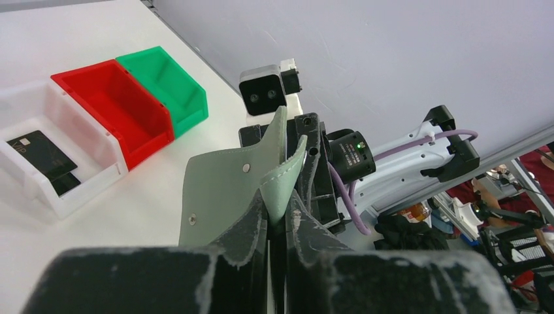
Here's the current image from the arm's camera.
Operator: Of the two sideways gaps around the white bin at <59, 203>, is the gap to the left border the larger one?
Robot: no
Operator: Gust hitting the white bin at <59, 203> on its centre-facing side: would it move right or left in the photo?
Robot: left
